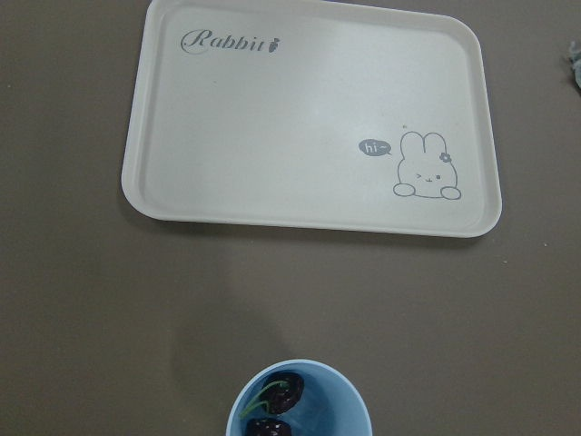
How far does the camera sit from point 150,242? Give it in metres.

0.32 m.

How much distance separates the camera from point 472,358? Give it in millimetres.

323 mm.

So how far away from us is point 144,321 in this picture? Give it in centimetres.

30 cm.

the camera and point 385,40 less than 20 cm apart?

No.

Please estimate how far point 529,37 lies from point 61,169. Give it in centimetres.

46 cm.

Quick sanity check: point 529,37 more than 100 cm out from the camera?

No.

